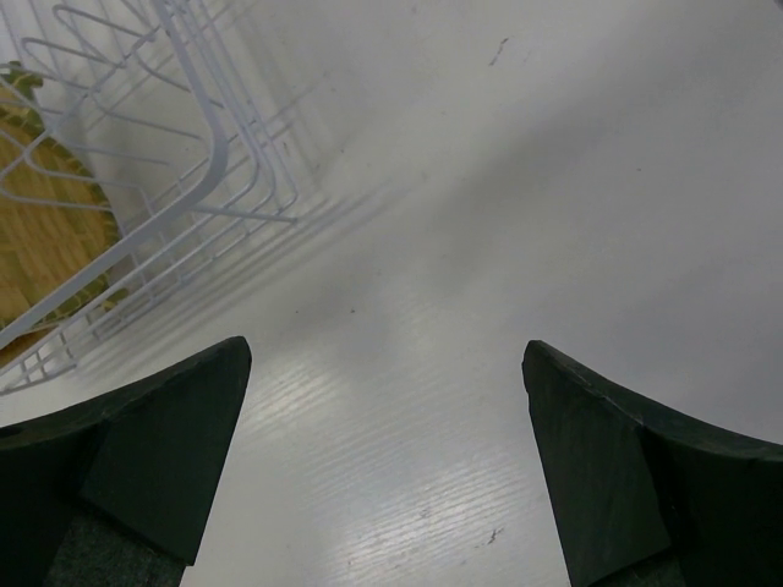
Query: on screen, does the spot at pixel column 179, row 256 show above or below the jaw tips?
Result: The spot at pixel column 179, row 256 appears above the jaw tips in the picture.
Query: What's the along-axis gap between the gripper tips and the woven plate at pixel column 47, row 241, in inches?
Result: Around 5.5 inches to go.
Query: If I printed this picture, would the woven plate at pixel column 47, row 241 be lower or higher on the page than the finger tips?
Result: In the picture, the woven plate at pixel column 47, row 241 appears higher than the finger tips.
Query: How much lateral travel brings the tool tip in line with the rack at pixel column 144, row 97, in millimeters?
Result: Around 194 millimeters left.
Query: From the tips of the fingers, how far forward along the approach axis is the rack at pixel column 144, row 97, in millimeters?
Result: Roughly 265 millimeters ahead of the tips.
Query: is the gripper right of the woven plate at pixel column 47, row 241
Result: yes
